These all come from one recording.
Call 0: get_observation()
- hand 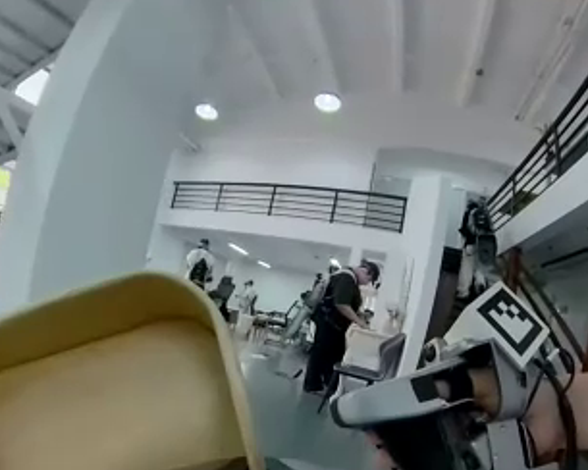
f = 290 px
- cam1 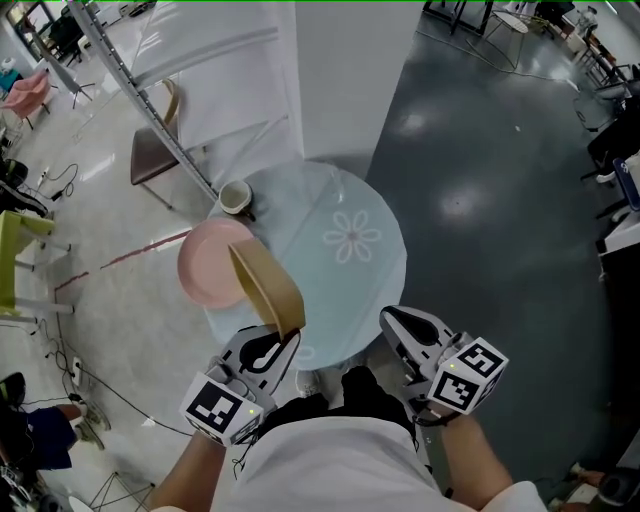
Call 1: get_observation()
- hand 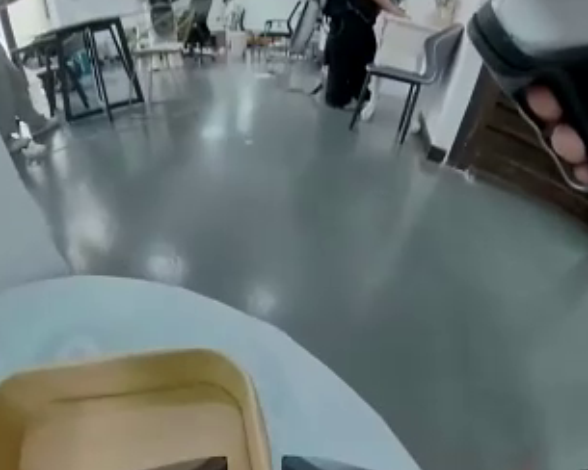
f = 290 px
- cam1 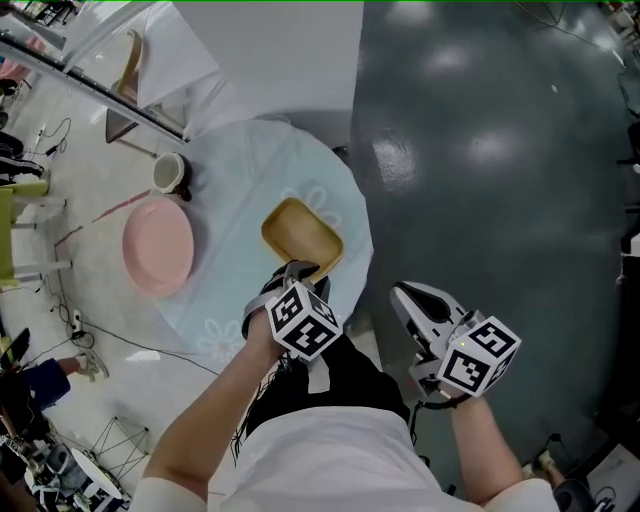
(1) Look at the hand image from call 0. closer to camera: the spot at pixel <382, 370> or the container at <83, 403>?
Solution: the container at <83, 403>
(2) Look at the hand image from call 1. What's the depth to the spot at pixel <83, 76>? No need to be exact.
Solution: 258 centimeters
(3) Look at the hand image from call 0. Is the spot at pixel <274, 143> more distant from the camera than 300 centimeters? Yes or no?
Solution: yes
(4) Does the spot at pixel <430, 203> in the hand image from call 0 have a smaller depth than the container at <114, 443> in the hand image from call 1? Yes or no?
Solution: no
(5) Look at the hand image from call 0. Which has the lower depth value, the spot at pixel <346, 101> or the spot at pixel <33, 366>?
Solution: the spot at pixel <33, 366>
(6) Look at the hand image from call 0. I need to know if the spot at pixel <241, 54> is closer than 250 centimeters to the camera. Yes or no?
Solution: no
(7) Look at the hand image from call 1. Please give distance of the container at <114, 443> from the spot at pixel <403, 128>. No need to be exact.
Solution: 218 centimeters
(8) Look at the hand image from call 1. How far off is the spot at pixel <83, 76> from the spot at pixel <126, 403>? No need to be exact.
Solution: 366 centimeters
